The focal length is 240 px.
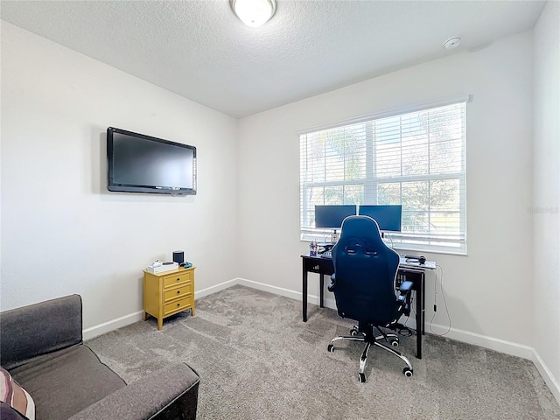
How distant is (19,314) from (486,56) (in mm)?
3981

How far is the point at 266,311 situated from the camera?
2975mm

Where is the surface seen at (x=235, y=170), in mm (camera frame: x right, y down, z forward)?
(-747, -673, 4035)

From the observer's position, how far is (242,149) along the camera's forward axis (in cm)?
400

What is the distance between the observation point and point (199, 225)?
11.3 ft

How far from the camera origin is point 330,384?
1737mm

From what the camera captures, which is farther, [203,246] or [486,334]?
[203,246]

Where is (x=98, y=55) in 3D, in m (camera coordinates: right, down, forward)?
(-1.77, -1.51, 2.33)

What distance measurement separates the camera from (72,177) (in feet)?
7.43

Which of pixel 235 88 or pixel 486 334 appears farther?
pixel 235 88

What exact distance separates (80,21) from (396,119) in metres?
3.02

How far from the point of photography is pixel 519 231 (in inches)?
81.0

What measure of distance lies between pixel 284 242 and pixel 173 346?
1848mm

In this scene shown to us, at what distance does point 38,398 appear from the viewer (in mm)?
1081

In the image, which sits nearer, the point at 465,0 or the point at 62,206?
the point at 465,0

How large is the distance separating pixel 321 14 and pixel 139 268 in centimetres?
307

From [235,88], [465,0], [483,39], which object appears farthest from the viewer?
[235,88]

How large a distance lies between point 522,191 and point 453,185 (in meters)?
0.49

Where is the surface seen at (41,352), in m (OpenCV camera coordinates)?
(-1.38, 0.82, 1.38)

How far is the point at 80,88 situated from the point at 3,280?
5.94ft

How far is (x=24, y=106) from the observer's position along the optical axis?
2.00 m

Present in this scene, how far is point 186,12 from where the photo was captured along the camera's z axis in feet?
5.92

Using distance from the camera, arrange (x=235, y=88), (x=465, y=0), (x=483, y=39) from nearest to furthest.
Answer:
(x=465, y=0)
(x=483, y=39)
(x=235, y=88)
